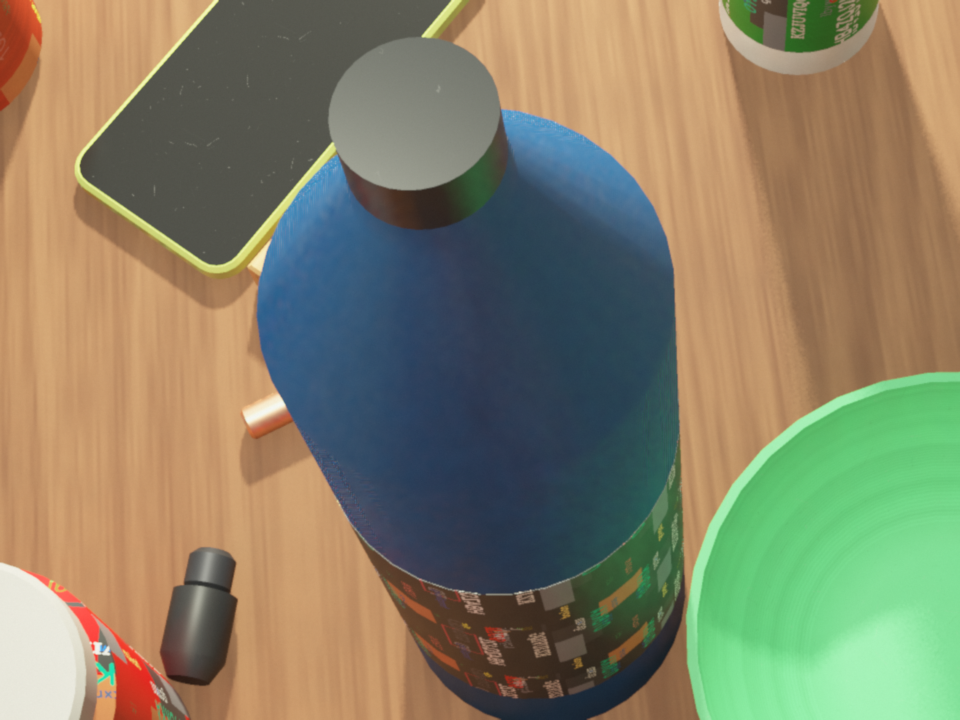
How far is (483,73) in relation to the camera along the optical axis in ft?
1.157

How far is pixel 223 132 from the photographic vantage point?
0.702 meters

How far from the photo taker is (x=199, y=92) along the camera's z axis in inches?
27.91

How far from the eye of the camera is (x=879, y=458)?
62.4 centimetres

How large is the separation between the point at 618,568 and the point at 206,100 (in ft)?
0.939

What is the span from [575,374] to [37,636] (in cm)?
19.6

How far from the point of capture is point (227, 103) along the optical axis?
27.79 inches

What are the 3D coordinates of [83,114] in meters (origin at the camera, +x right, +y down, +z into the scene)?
(-0.141, -0.087, 0.720)

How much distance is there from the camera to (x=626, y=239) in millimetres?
405

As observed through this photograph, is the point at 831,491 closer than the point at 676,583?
No

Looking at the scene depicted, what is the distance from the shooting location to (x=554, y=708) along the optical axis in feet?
1.965

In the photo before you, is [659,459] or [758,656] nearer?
[659,459]

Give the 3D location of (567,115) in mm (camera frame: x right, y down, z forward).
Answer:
(30, -84, 700)

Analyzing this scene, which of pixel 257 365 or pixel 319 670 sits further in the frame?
pixel 257 365

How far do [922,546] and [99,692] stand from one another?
0.256 m

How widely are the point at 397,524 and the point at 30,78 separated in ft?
1.146

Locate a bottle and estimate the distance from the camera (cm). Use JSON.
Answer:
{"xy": [488, 382], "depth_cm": 38.9}

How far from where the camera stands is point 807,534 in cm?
62.3
